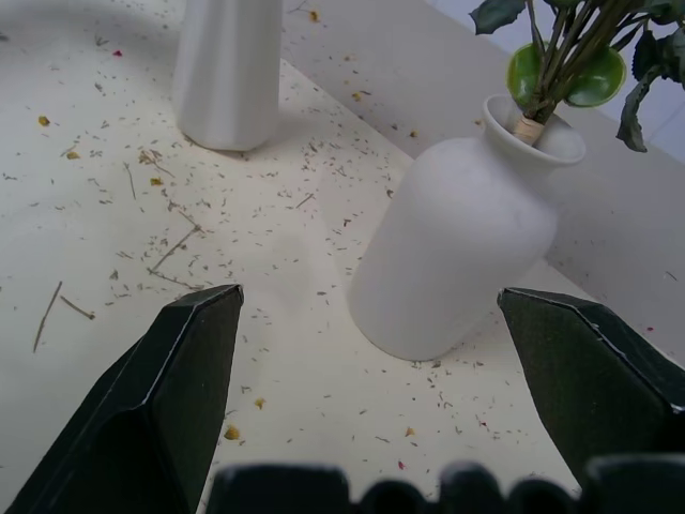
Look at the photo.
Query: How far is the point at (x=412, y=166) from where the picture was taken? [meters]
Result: About 0.200 m.
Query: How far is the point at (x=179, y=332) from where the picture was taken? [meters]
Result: About 0.070 m.
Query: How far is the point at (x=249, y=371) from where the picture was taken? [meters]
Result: About 0.211 m.
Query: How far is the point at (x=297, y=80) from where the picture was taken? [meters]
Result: About 0.406 m.
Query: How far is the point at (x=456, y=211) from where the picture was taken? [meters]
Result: About 0.175 m.
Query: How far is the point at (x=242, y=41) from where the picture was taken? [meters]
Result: About 0.252 m.
